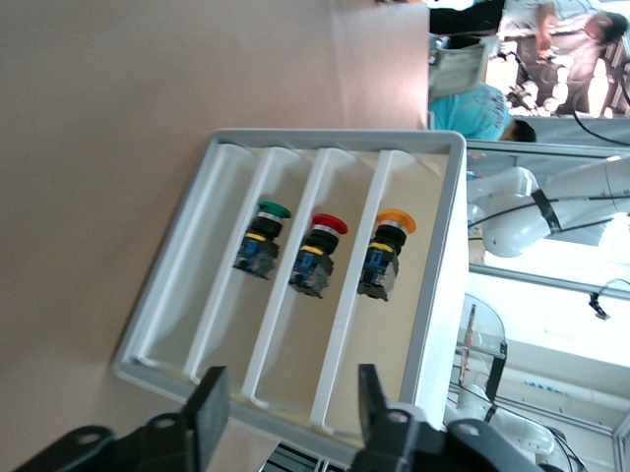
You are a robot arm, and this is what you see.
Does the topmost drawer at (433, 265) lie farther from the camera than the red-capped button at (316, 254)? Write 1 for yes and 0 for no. 0
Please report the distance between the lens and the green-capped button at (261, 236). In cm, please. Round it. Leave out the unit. 39
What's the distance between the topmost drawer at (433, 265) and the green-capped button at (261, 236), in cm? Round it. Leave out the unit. 17
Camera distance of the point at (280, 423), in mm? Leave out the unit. 298
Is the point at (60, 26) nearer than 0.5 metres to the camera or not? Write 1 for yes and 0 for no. 1
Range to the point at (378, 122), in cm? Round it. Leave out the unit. 99
